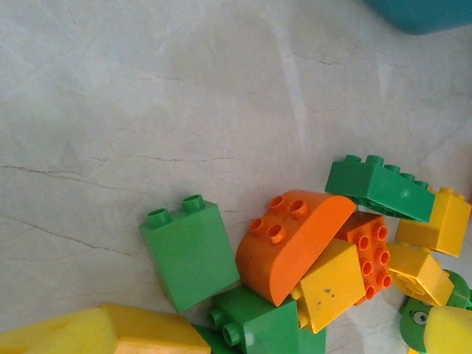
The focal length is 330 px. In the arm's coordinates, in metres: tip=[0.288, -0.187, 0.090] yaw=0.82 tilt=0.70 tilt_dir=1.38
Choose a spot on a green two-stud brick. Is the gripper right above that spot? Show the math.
Green two-stud brick: pixel (188, 250)
Going straight down, the gripper lands at: (189, 273)
Gap right in the image ≈ 0.000 m
Gap up in the image ≈ 0.009 m
Image right, in the arm's axes = (cos(yaw), sin(yaw)) = (cos(0.82), sin(0.82)) = (0.682, 0.731)
Image up, in the arm's axes = (-sin(yaw), cos(yaw)) = (-0.731, 0.682)
Move = gap right × image right + gap up × image up = 0.000 × (0.682, 0.731) + 0.009 × (-0.731, 0.682) = (-0.007, 0.006) m
Goal = tip + move = (0.288, -0.187) + (-0.007, 0.006) = (0.281, -0.181) m
Distance to move = √((-0.007)² + 0.006²) = 0.009 m
Lined up (within 0.02 m)? 0.009 < 0.02, so yes
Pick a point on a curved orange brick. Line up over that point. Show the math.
Curved orange brick: pixel (292, 241)
Going straight down, the gripper lands at: (189, 273)
Gap right in the image ≈ 0.041 m
Gap up in the image ≈ 0.011 m
Image right, in the arm's axes = (cos(yaw), sin(yaw)) = (cos(0.82), sin(0.82)) = (0.682, 0.731)
Image up, in the arm's axes = (-sin(yaw), cos(yaw)) = (-0.731, 0.682)
Move = gap right × image right + gap up × image up = 0.041 × (0.682, 0.731) + 0.011 × (-0.731, 0.682) = (0.020, 0.037) m
Goal = tip + move = (0.288, -0.187) + (0.020, 0.037) = (0.308, -0.150) m
Distance to move = √(0.020² + 0.037²) = 0.042 m
Lined up before moving (within 0.02 m)? 0.042 ≥ 0.02, so no
